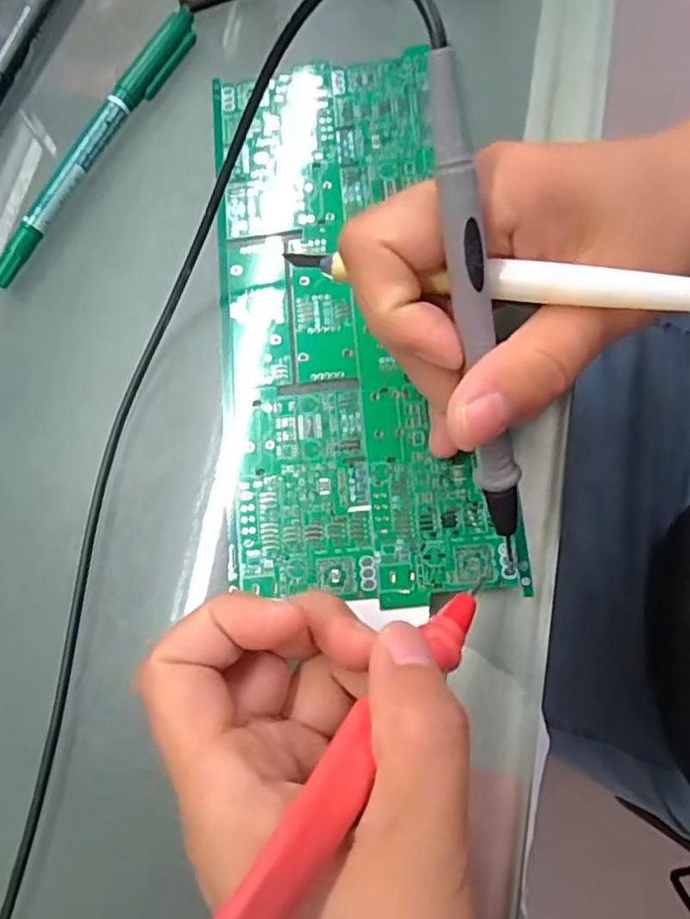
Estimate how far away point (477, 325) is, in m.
0.166
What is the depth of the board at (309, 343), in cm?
23.7
